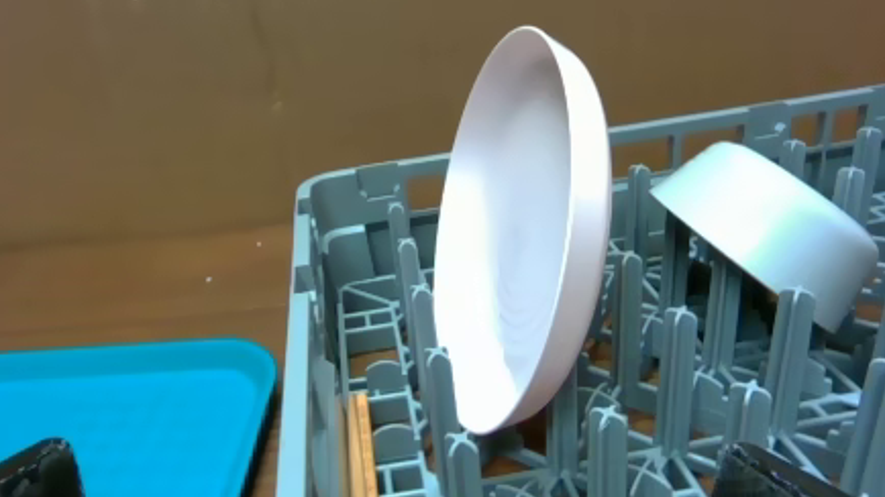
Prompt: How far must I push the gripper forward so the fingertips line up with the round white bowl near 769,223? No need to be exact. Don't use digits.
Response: Twenty-one centimetres

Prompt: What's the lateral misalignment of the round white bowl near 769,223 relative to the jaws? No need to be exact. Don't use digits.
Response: Right by seventeen centimetres

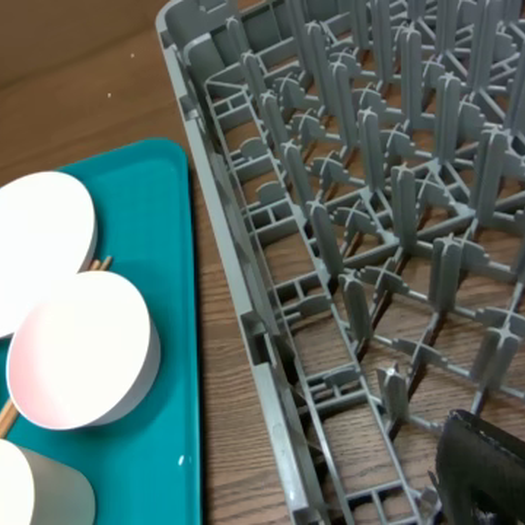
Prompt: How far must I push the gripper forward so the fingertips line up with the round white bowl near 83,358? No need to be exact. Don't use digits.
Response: Twenty-four centimetres

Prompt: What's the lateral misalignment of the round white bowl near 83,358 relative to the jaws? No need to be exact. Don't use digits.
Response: Left by ten centimetres

